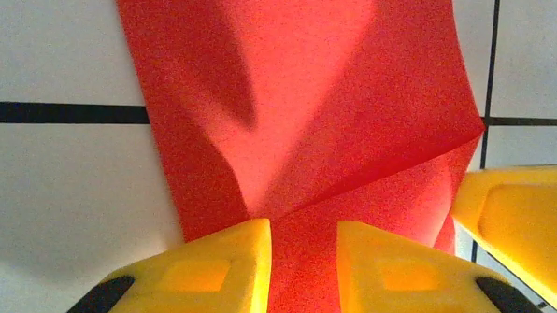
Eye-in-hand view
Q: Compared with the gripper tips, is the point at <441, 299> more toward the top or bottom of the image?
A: bottom
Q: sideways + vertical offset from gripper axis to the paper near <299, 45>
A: 0.1 centimeters left, then 4.2 centimeters up
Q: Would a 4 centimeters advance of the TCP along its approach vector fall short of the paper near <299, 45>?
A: nope
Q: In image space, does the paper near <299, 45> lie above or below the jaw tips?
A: above
